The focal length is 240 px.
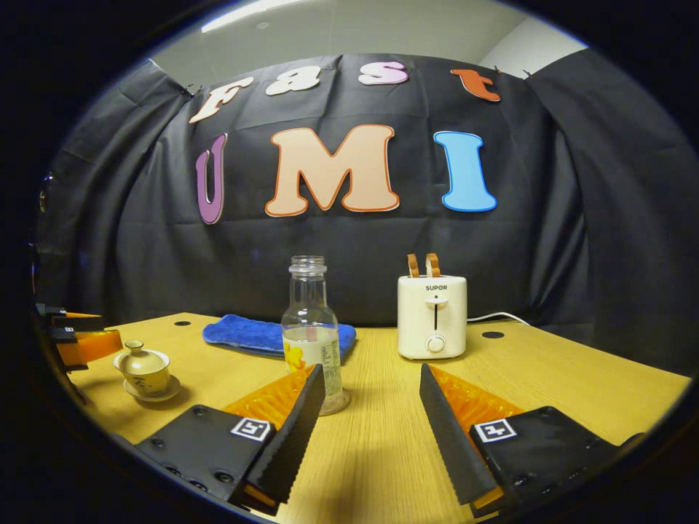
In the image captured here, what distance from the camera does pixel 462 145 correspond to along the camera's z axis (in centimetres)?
54.2

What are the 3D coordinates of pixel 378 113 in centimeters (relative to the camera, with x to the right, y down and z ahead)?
(7.1, -52.7, 58.7)

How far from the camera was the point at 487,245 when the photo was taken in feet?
1.766

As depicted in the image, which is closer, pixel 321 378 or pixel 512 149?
pixel 321 378

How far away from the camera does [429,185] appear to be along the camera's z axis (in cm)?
56.5

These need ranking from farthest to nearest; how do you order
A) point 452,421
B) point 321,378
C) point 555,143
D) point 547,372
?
point 555,143 → point 547,372 → point 321,378 → point 452,421

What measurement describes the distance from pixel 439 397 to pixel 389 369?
0.277 metres

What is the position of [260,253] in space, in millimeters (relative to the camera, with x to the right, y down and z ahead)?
(-264, -29, 652)

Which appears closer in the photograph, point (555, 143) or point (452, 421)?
point (452, 421)

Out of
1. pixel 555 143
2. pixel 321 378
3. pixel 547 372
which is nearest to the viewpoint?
pixel 321 378

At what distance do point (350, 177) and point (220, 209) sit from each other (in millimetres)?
417

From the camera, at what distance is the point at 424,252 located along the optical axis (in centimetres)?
57.5

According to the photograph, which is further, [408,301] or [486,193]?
[486,193]

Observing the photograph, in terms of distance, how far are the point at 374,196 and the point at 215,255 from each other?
537mm

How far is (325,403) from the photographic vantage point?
20.8 centimetres

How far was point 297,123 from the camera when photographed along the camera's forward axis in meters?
0.630

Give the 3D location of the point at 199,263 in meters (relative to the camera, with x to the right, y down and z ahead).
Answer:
(-0.522, 0.003, 0.688)

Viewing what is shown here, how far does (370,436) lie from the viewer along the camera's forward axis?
16.7cm

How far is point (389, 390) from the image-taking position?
268mm

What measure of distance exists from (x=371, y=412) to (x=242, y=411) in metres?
0.193

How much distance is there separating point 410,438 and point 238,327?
0.462m

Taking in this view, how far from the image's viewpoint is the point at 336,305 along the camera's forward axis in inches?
24.67

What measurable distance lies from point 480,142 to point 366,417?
0.784 meters
